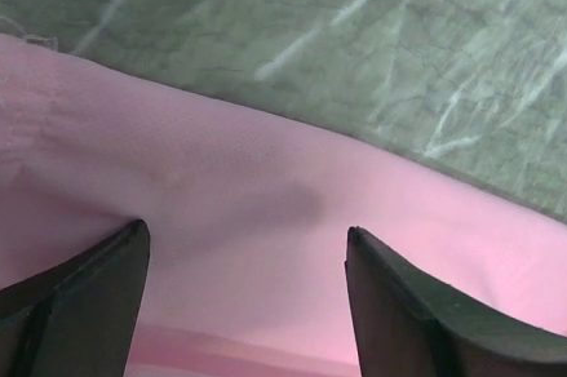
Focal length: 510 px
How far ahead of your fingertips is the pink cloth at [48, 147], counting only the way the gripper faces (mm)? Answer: 7
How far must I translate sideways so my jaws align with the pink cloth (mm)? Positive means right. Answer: -50
